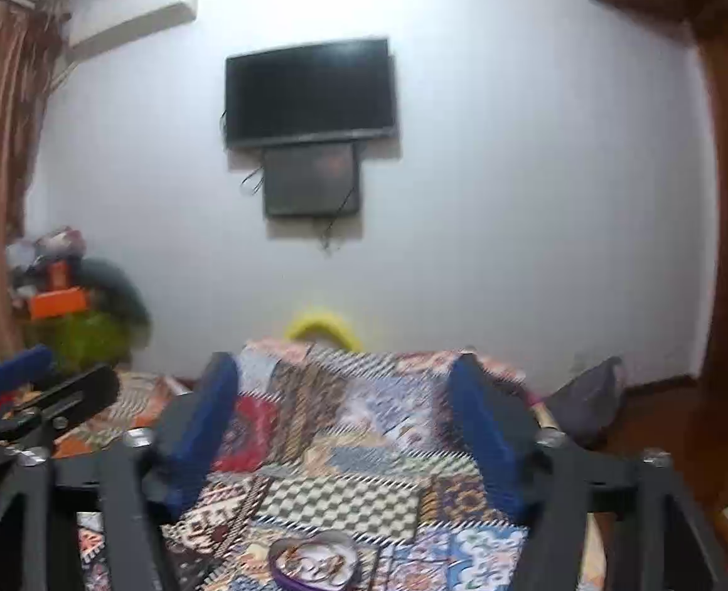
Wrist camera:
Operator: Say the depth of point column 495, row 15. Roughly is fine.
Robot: Approx. 1.3 m.
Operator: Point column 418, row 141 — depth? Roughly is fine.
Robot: Approx. 1.5 m.
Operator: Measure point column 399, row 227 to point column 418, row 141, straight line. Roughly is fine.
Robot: Approx. 0.4 m.
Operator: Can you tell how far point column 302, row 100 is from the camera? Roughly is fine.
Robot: Approx. 1.4 m.
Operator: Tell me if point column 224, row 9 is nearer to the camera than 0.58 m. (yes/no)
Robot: No.
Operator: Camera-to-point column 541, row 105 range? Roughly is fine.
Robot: Approx. 1.4 m.
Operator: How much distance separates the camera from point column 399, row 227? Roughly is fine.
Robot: Approx. 1.6 m.
